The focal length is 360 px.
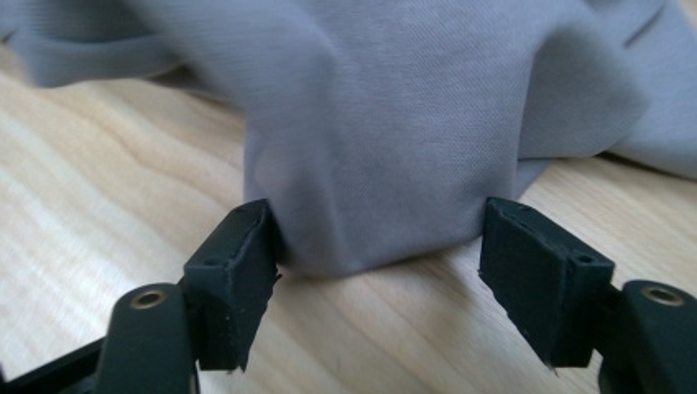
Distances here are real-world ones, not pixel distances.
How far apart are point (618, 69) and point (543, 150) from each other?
28mm

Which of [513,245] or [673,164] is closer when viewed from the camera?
[513,245]

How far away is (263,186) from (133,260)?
2.33 inches

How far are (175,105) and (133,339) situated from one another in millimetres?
109

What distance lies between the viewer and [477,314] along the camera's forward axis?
113mm

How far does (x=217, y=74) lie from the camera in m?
0.073

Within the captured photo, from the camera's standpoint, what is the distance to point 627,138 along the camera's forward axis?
0.116 m

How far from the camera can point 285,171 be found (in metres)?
0.082

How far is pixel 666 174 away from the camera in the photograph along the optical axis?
0.135 metres

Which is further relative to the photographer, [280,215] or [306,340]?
[306,340]

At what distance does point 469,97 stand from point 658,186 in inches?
4.02

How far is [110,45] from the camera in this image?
8.3cm

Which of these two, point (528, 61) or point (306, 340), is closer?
point (528, 61)

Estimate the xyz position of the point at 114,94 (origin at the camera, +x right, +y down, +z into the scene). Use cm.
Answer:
(-9.2, -4.0, 14.0)

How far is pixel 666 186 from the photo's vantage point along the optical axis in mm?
133

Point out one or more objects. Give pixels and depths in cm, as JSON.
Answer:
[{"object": "garment", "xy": [387, 140], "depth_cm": 8.5}]

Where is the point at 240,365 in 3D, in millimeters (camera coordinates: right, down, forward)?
(-21, 33, 69)

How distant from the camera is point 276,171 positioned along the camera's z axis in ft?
0.273
